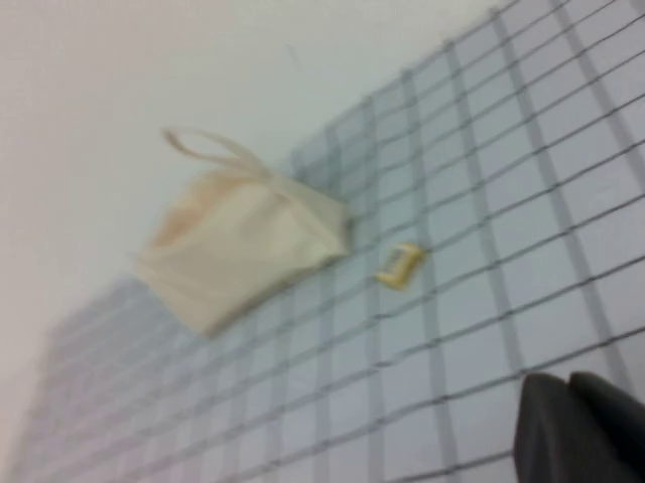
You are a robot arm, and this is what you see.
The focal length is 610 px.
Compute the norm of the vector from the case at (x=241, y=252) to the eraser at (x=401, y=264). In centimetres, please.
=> 13.0
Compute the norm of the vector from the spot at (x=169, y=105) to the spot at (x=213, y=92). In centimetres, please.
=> 5.0
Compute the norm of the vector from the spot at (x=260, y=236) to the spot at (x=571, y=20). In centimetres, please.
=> 28.9
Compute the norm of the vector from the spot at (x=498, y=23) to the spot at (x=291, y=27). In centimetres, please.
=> 18.5
